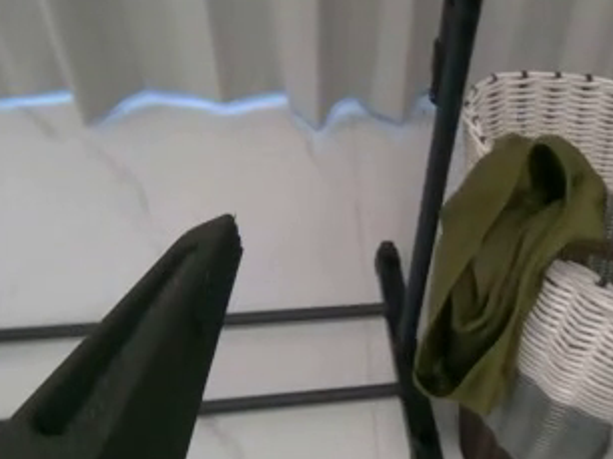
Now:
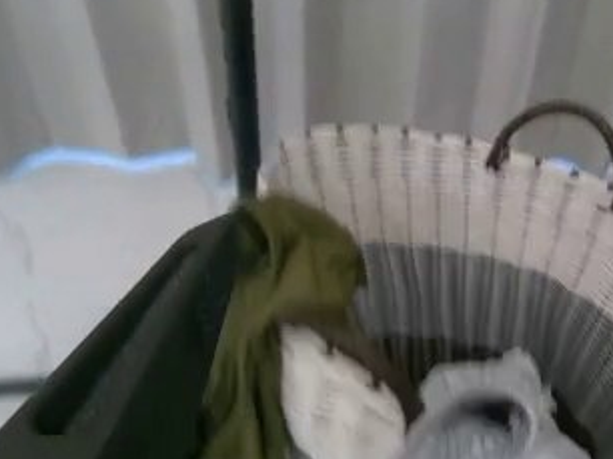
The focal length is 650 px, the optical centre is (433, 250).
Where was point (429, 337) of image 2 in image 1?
hidden
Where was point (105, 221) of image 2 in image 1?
[211, 166]
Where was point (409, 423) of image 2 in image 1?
out of view
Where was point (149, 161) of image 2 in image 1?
[241, 104]
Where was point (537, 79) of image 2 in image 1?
out of view
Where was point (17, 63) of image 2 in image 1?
[120, 5]
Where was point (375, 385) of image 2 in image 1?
out of view
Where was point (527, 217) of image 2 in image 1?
out of view
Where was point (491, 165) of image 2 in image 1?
out of view
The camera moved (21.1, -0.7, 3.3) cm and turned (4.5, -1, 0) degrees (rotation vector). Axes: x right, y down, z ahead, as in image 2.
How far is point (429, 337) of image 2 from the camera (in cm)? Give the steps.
Match in image 1: hidden, so can't triangulate
Estimated depth ≈ 85.1 cm
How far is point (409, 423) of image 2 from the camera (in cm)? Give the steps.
Match in image 1: out of view, so can't triangulate
Estimated depth ≈ 43.1 cm
